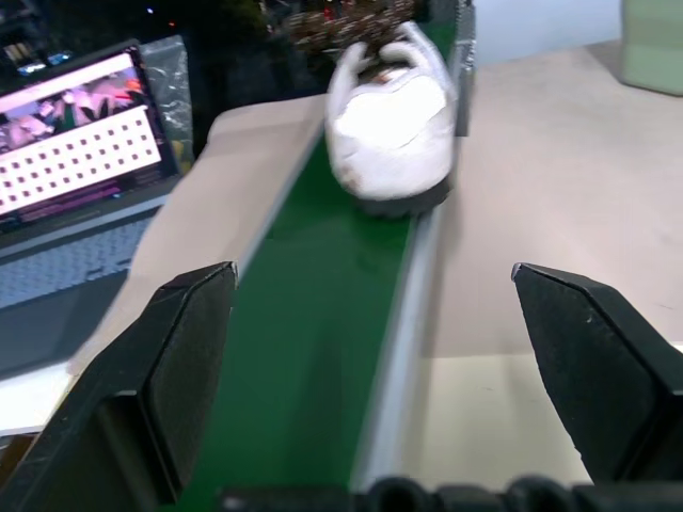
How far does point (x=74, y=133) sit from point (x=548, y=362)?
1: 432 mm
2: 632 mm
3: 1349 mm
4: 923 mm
2
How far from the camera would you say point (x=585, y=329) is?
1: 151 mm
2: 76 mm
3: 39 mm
2
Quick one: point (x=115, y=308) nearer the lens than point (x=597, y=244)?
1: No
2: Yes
1
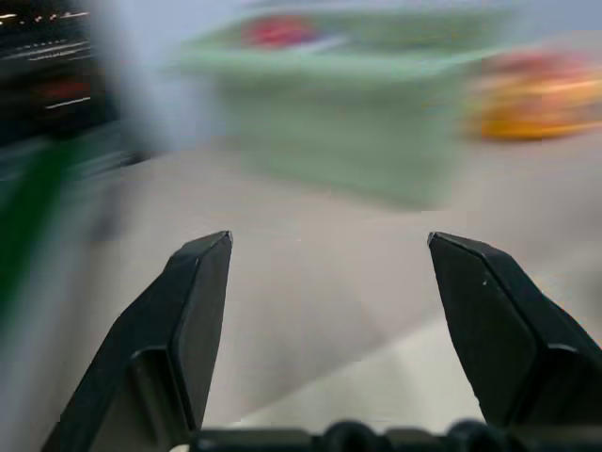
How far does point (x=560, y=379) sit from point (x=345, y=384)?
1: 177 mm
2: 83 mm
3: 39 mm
1
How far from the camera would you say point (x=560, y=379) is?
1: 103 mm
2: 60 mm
2
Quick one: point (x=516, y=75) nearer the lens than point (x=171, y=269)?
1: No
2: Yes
1
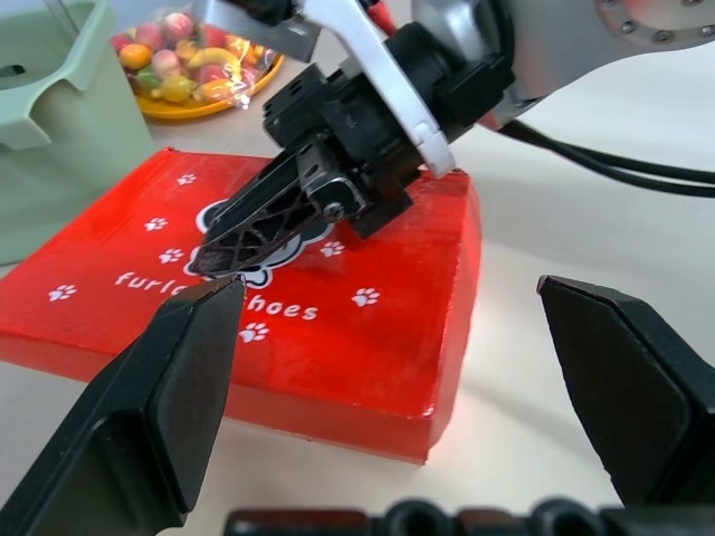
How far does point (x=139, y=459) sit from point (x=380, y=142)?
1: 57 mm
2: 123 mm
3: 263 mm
2
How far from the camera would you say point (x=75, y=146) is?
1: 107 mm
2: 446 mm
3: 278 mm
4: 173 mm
3
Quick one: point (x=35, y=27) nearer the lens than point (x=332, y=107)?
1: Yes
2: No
2
